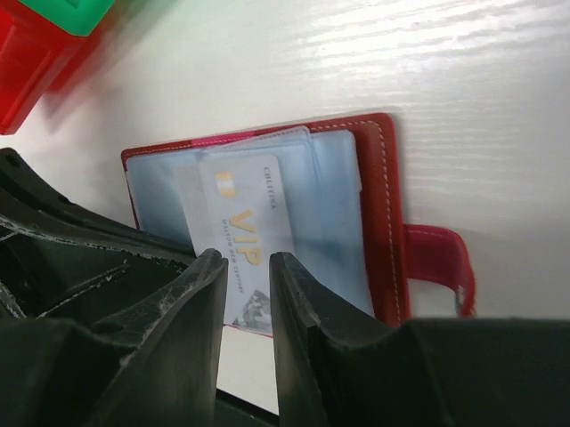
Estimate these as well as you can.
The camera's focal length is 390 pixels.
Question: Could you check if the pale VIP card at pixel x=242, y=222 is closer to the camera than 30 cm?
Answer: Yes

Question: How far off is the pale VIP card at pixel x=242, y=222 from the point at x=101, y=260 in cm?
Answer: 7.1

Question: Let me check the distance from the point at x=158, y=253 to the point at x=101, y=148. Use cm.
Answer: 10.0

